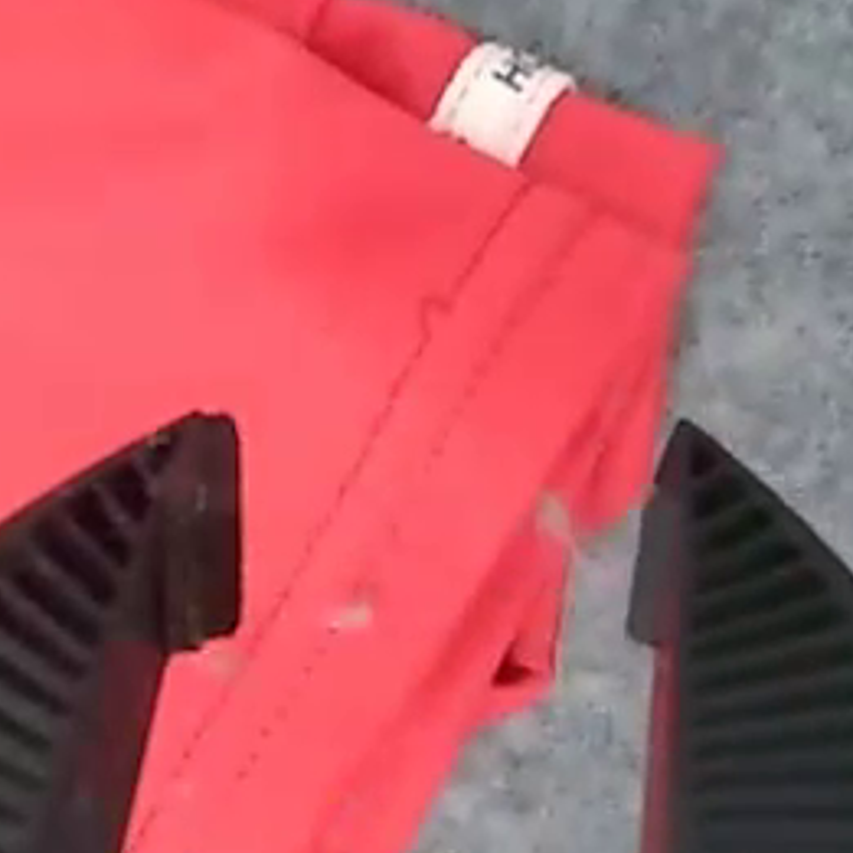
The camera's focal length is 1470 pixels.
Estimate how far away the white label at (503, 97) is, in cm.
15.4
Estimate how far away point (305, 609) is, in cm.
16.8
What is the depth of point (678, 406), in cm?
17.9
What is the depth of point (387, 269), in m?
0.160
